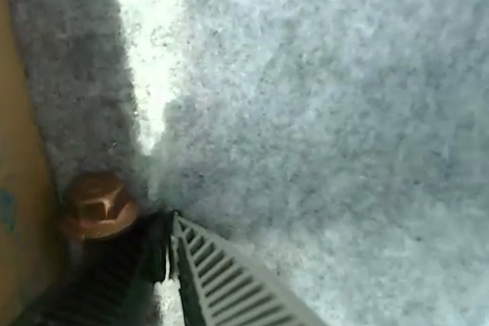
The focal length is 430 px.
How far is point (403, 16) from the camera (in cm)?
9.3
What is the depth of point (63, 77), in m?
0.097
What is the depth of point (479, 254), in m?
0.119
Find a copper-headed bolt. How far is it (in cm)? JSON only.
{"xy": [98, 206], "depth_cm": 10.0}
